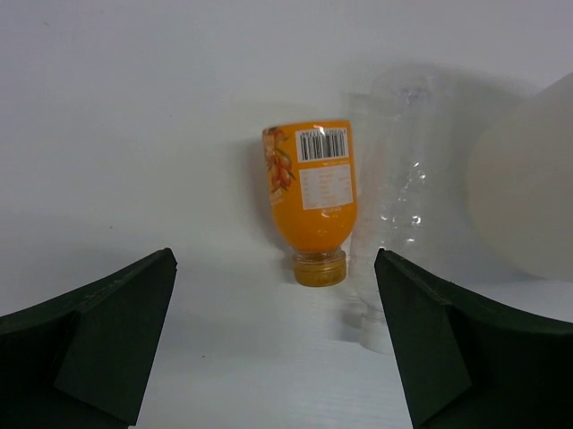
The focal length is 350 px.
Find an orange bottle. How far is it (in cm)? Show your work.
Position in the image: (309, 160)
Endpoints: (305, 122), (323, 285)
Span in pixels = √((323 - 305)² + (285 - 122)²) = 164 px
Real span ≈ 11.3 cm
Distance = focal length · real span / span in pixels = 350 · 11.3 / 164 = 24.1 cm
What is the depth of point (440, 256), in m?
0.296
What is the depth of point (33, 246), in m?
0.261
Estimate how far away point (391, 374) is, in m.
0.281
